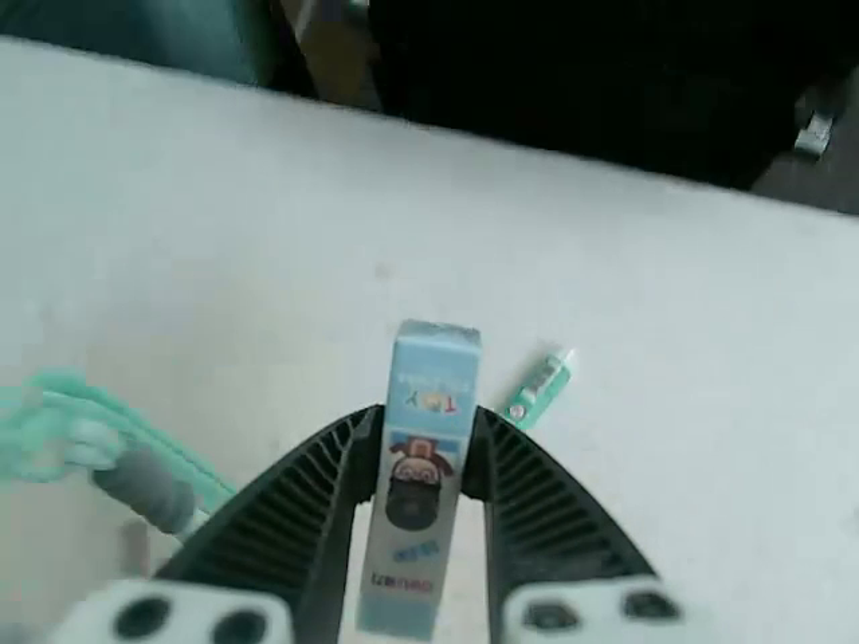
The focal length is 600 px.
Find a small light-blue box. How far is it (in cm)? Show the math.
Location: (434, 369)
Endpoints: (379, 474), (459, 485)
Size in the image = sqrt((459 - 379)^2 + (485 - 474)^2) = 81 px
Real size: about 1.7 cm
Distance = focal length * real size / size in the image = 600 * 1.7 / 81 = 12.6 cm
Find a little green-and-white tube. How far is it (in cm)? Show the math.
Location: (534, 389)
Endpoints: (524, 372), (554, 397)
Size in the image = sqrt((554 - 524)^2 + (397 - 372)^2) = 39 px
Real size: about 2.4 cm
Distance = focal length * real size / size in the image = 600 * 2.4 / 39 = 36.9 cm
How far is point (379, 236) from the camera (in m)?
0.408
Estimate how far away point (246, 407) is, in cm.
36.9
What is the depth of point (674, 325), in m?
0.378
